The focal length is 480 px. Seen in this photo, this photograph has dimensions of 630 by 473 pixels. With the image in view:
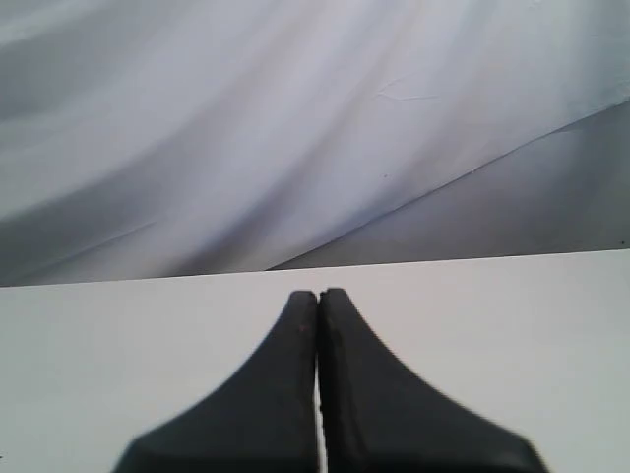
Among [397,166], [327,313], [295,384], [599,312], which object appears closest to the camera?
[295,384]

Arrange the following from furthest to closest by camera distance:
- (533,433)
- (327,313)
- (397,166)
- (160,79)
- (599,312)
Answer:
(397,166) → (160,79) → (599,312) → (533,433) → (327,313)

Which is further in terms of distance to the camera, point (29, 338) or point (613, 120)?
point (613, 120)

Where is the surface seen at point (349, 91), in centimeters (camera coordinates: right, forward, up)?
(6.9, 91.2, 23.2)

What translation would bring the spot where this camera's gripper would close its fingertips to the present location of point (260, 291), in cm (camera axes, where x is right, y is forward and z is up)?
(-7.2, 52.7, -7.0)

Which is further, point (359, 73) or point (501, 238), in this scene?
point (501, 238)

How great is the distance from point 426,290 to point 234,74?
0.525m

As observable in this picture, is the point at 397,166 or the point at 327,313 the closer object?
the point at 327,313

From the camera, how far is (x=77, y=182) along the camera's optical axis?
0.919 m

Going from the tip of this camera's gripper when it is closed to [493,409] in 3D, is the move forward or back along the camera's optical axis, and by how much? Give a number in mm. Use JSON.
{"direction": "forward", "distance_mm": 303}

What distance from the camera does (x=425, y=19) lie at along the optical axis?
88.7 cm

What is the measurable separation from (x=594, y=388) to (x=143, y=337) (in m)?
0.462

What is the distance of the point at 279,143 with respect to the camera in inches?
36.51

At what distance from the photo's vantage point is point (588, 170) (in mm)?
999

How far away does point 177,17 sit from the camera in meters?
0.854

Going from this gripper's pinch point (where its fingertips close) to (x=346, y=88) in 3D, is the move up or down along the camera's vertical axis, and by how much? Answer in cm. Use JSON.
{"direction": "up", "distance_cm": 26.9}

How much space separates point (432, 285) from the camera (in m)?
0.636

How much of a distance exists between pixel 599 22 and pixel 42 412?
105.2cm

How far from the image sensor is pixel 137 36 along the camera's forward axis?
0.859 m

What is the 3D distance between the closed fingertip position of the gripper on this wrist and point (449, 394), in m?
0.370

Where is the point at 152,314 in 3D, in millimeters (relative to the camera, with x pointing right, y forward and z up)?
(-200, 606, -125)

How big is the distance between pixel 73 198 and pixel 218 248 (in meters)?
0.286

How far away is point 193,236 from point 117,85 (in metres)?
0.312

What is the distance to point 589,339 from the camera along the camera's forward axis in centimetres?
50.9

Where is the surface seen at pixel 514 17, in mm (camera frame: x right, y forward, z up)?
(368, 897, 361)

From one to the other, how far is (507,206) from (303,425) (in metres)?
1.037

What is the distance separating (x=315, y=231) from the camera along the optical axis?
990mm
